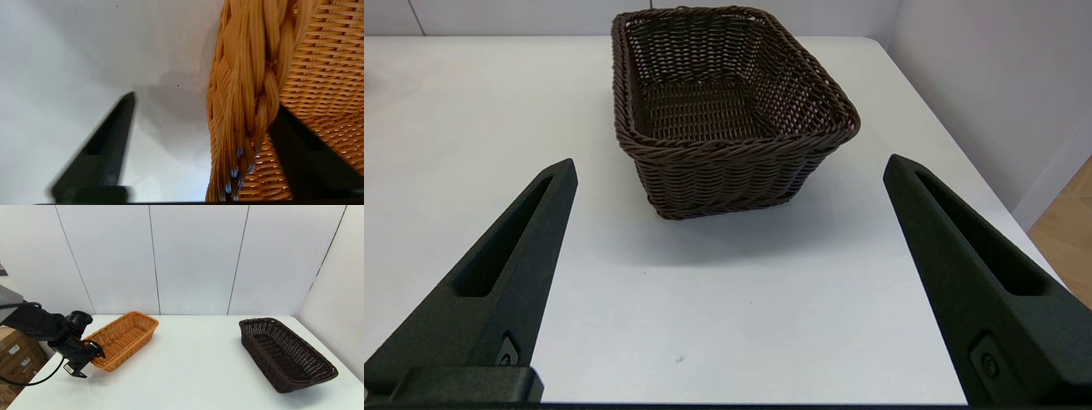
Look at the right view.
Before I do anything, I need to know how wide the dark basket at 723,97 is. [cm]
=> About 19.4 centimeters across.
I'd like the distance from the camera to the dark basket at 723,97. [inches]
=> The camera is 20.2 inches from the dark basket at 723,97.
